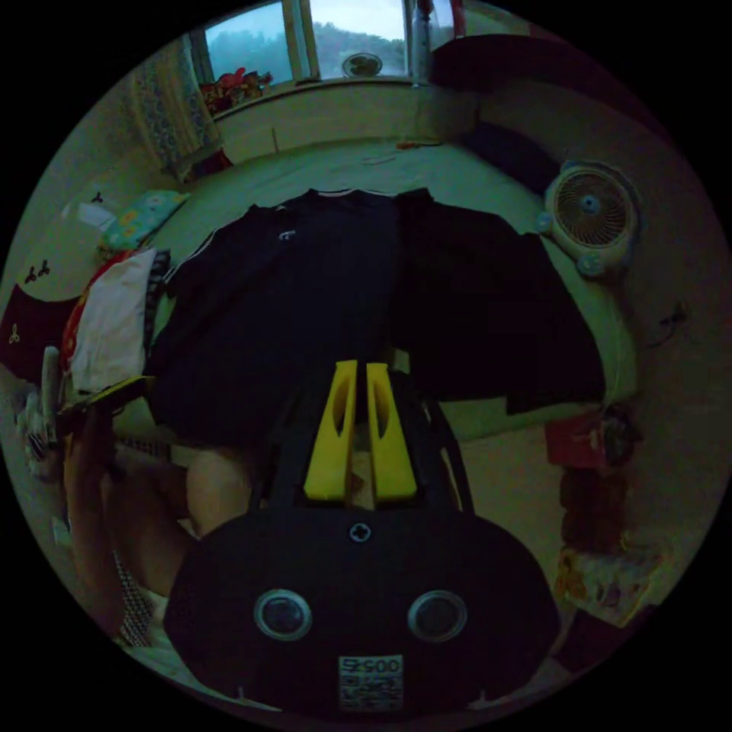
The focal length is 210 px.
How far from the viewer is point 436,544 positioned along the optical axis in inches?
1.64

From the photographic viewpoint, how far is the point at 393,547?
1.66 inches

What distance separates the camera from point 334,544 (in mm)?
42
